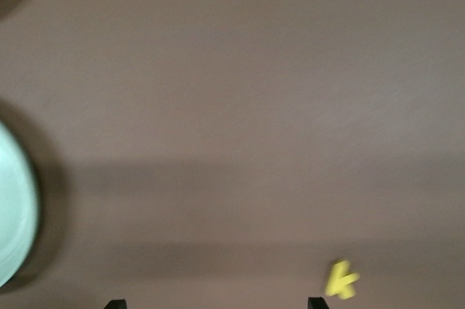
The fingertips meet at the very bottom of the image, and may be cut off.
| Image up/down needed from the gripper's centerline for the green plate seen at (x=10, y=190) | Up. |
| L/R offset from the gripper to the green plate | Left by 0.20 m. |
